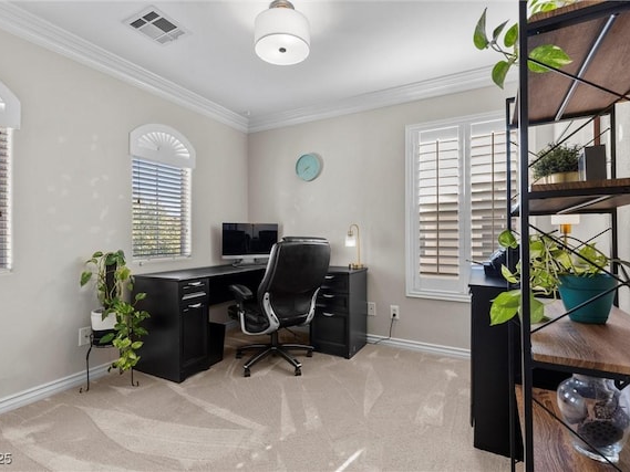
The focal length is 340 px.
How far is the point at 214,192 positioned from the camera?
3.79m

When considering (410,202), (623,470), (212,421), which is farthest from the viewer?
(410,202)

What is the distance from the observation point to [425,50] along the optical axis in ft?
8.75

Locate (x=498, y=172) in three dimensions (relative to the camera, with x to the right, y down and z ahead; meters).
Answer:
(1.59, -0.55, 3.00)

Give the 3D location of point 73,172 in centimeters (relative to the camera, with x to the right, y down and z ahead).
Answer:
(-181, -47, 249)

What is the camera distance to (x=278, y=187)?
162 inches

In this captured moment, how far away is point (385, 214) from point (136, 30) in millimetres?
2575

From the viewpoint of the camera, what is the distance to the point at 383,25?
2332 mm

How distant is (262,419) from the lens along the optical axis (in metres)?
2.07

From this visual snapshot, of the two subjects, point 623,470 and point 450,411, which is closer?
point 623,470

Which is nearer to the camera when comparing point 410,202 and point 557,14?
point 557,14

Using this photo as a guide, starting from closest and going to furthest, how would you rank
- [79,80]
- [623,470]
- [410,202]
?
[623,470], [79,80], [410,202]

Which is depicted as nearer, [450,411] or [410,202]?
[450,411]

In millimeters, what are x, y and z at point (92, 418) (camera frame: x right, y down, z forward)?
(-1371, 1124, 2049)

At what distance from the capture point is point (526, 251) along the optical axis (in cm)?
82

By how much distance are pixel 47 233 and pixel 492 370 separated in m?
2.92

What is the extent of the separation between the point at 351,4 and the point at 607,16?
5.54 ft

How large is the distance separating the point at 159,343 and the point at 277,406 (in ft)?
3.64

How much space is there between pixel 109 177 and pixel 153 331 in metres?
1.31

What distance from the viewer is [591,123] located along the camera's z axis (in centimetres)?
161

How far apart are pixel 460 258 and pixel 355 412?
1724mm

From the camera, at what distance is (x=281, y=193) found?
13.4ft

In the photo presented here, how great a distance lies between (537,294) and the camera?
148 centimetres
